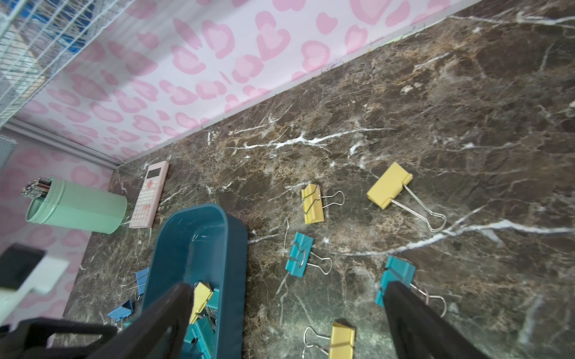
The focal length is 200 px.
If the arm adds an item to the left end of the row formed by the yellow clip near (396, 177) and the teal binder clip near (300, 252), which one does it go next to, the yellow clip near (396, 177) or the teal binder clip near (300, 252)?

the teal binder clip

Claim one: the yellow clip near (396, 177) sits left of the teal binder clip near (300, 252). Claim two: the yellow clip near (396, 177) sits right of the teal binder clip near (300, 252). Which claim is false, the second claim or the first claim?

the first claim

